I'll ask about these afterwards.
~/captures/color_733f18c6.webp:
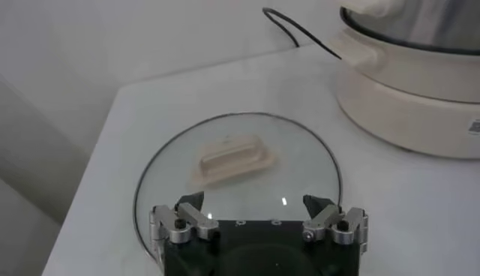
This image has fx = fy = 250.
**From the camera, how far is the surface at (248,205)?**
31.4cm.

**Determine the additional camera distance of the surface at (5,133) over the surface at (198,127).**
20.4cm.

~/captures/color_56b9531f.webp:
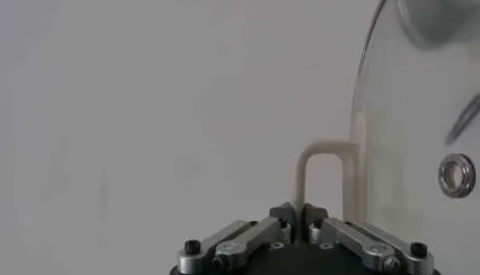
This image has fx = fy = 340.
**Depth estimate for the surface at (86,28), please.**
57.6cm.

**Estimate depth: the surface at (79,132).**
57.9cm.

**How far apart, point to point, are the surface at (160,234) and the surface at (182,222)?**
4.3cm.

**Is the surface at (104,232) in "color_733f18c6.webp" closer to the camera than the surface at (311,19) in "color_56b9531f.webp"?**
Yes.

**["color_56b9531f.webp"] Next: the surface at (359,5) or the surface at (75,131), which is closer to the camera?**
The surface at (359,5).

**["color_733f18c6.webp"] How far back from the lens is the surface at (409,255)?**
25.0cm.

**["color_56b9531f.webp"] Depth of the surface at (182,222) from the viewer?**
54.3cm.

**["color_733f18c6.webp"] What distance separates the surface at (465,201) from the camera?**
28.1cm.

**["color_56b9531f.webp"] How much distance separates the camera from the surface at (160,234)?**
55.1cm.

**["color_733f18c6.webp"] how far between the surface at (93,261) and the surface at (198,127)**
24.3cm.

